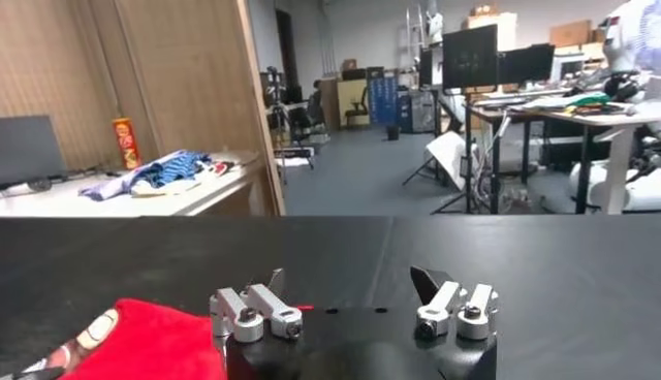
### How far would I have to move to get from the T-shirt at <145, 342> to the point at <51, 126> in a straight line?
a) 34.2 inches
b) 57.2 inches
b) 57.2 inches

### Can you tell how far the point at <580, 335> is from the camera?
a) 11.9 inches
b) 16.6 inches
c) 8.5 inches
a) 11.9 inches

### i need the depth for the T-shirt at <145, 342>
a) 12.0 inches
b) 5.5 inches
a) 12.0 inches

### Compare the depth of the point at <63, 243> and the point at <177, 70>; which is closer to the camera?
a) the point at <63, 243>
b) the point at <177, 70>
a) the point at <63, 243>

